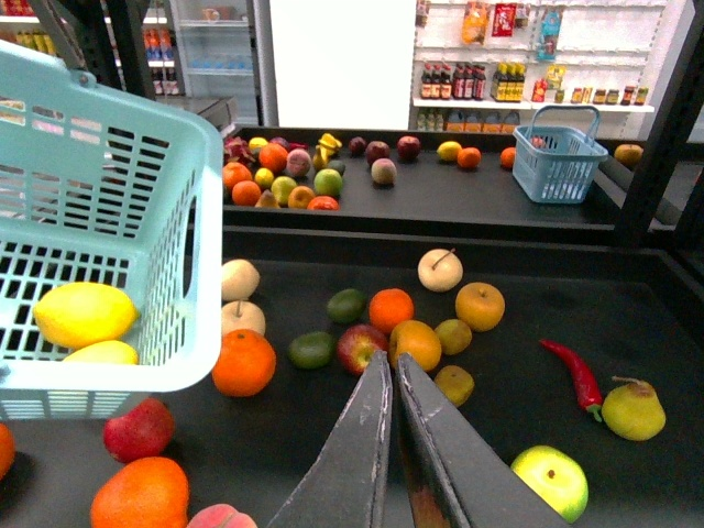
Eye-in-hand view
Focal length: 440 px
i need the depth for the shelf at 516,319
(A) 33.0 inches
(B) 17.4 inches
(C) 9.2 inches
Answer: (A)
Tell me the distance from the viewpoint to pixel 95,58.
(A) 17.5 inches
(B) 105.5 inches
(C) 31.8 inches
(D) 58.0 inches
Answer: (C)
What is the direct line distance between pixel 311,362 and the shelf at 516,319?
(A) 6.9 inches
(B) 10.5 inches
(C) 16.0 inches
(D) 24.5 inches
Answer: (C)
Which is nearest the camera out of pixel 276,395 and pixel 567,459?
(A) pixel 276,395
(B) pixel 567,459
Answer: (B)
